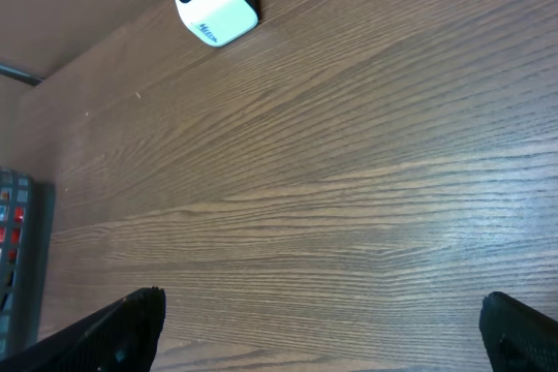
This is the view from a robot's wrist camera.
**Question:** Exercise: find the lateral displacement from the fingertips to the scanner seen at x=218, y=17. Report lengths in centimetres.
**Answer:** Close to 13.0 cm to the left.

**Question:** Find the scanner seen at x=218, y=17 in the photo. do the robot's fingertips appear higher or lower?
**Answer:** The robot's fingertips are lower in the photo.

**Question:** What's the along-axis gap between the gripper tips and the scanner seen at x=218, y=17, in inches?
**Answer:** Approx. 15.1 in.

